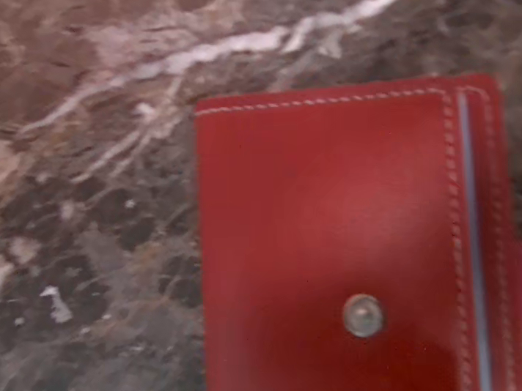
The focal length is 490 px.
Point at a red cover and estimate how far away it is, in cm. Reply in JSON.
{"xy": [352, 184], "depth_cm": 11.9}
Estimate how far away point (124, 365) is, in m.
0.151
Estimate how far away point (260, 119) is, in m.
0.125
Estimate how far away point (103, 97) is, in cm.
15.7
